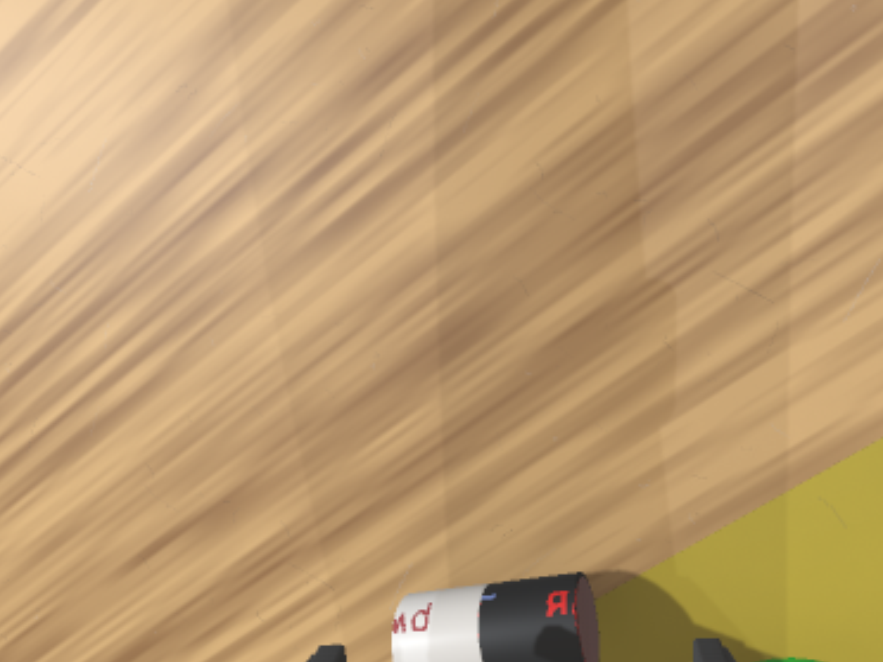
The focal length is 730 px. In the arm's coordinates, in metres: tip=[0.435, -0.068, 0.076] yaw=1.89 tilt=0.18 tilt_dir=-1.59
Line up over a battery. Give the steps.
Battery: at (497, 634)
Spot straight below the gripper: (562, 547)
Offset right in the picture ≈ -0.013 m
Offset up in the picture ≈ -0.013 m
Picture right, in the arm's axes = (cos(yaw), sin(yaw)) = (cos(1.89), sin(1.89)) = (-0.314, 0.949)
Picture up, in the arm's axes = (-sin(yaw), cos(yaw)) = (-0.949, -0.314)
Move = offset right × picture right + offset up × picture up = -0.013 × (-0.314, 0.949) + (-0.013) × (-0.949, -0.314) = (0.016, -0.008) m
New position = tip + move = (0.435, -0.068) + (0.016, -0.008) = (0.451, -0.076) m
Length of the move = √(0.016² + (-0.008)²) = 0.018 m
Already lined up (within 0.02 m)? 0.018 < 0.02, so yes
